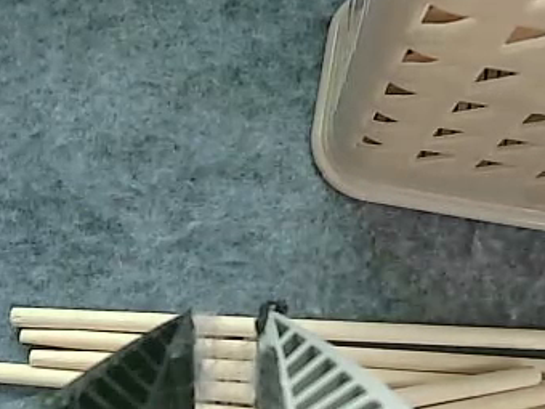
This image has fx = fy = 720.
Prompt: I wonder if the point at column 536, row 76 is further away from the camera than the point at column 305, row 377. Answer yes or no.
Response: Yes

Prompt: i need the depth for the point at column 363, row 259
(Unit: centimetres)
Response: 22.0

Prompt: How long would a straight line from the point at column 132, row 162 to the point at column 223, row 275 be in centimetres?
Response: 4.6

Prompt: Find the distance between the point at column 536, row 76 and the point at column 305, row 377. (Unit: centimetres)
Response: 8.0

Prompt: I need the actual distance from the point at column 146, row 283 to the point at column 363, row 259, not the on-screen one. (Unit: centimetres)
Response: 6.5

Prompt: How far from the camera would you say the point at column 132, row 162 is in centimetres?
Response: 22.5

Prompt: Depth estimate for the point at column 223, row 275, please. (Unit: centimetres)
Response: 21.6

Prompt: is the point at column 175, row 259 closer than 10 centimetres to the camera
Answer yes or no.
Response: No

